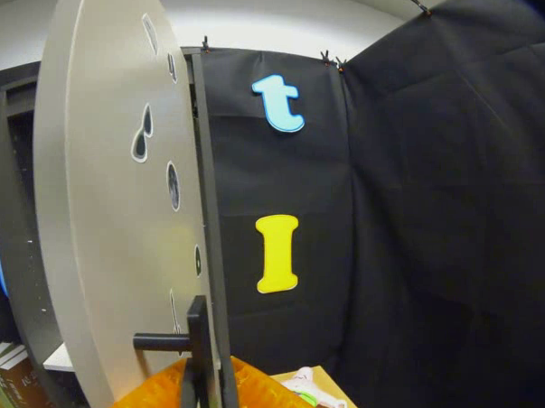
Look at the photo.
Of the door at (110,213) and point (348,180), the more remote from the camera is point (348,180).
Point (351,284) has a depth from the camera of 0.701 meters.
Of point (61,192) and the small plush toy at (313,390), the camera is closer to point (61,192).
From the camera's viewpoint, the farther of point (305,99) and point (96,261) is point (305,99).
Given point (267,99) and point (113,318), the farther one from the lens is point (267,99).
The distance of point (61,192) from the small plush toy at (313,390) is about 0.435 meters.
